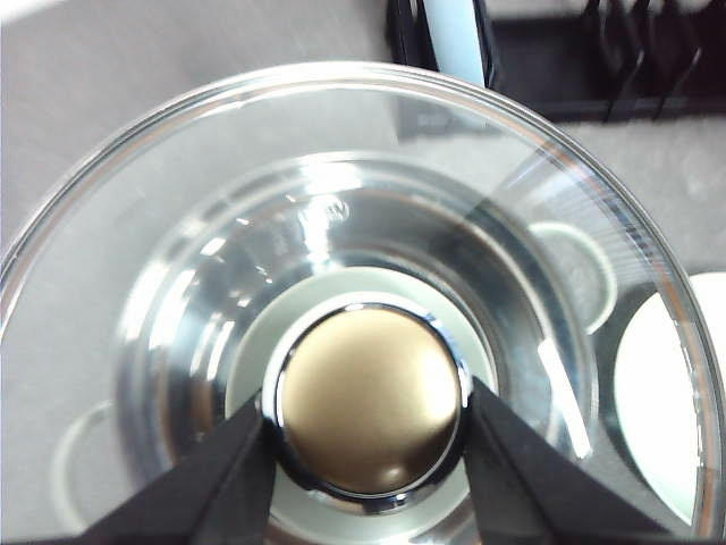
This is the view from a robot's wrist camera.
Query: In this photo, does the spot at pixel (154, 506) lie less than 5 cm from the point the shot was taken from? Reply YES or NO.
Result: NO
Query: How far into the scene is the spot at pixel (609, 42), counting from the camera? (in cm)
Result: Depth: 47.5 cm.
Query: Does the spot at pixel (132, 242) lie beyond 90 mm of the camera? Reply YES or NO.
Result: YES
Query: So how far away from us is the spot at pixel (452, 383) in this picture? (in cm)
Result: Somewhere near 10.2 cm.
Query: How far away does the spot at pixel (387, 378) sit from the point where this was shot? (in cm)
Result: Somewhere near 10.1 cm.
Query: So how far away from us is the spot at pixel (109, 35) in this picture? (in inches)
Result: Looks like 19.4 in.
